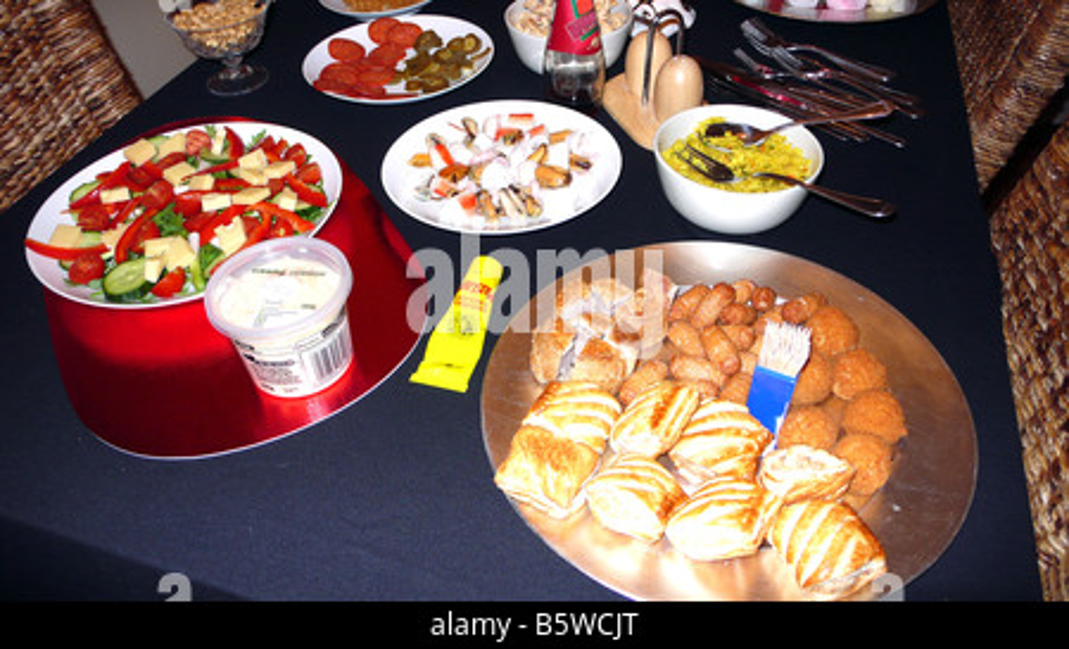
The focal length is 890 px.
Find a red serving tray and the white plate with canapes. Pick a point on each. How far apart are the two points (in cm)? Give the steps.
Red serving tray: at (203, 367), depth ≈ 69.1 cm
White plate with canapes: at (200, 162), depth ≈ 85.4 cm
Difference across the image ≈ 19.9 cm
Depth difference = 85.4 - 69.1 = 16.3 cm
Total distance = √(difference across the image² + depth difference²) = √(19.9² + 16.3²) = 25.7 cm
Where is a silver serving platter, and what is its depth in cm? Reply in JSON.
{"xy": [763, 576], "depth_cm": 54.9}
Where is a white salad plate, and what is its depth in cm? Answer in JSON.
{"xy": [397, 89], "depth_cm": 96.4}
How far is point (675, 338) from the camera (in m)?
0.659
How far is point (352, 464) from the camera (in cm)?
63.0
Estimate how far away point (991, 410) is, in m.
0.636
